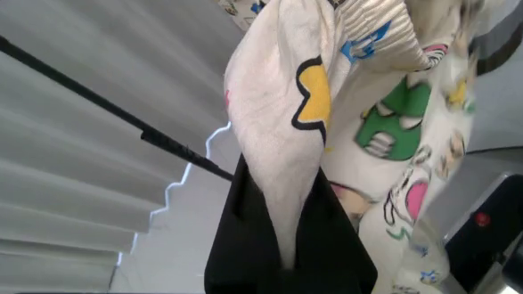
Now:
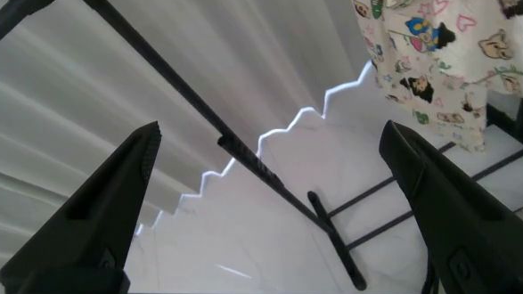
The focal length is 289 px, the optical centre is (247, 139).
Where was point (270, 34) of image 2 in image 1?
[184, 47]
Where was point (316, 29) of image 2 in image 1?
[224, 34]
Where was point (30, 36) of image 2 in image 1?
out of view
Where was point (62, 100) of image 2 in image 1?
[9, 150]
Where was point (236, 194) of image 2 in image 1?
[198, 196]
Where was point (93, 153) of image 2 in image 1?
[53, 193]
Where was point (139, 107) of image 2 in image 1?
[85, 139]
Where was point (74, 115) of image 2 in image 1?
[24, 161]
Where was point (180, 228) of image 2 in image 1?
[156, 243]
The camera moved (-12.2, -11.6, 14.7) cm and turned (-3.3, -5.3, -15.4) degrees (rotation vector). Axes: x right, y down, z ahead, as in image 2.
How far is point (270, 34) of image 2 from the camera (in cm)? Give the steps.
Same point in image 1: (184, 47)
Lens distortion: small
Without the rotation = (184, 47) rotated by (3.3, 5.3, 15.4) degrees = (239, 20)
Disparity in x = 239 - 270 = -31 px
Pixels from centre = 239 - 247 = -8 px
Depth = (focal length * move right - pixels from centre * move ahead) / disparity = (289 * (-12.2) - (-8) * 14.7) / (-31) = (-3525.8 - (-117.6)) / (-31) = -3408.2 / (-31) = 109.9 cm
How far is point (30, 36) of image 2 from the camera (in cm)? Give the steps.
Same point in image 1: out of view, so can't triangulate
Depth ~ 85.5 cm
